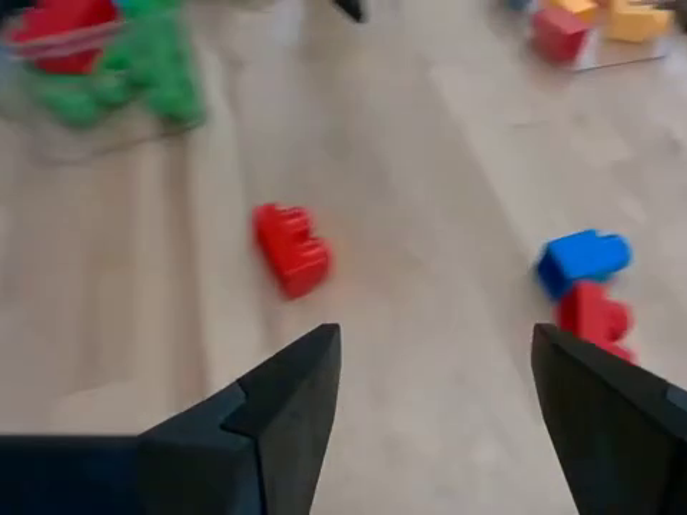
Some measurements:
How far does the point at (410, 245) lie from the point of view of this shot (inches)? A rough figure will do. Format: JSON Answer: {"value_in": 14}
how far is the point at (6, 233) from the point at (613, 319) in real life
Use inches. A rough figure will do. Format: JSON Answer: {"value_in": 17}
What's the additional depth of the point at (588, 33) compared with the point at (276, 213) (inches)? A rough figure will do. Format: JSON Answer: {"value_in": 4}
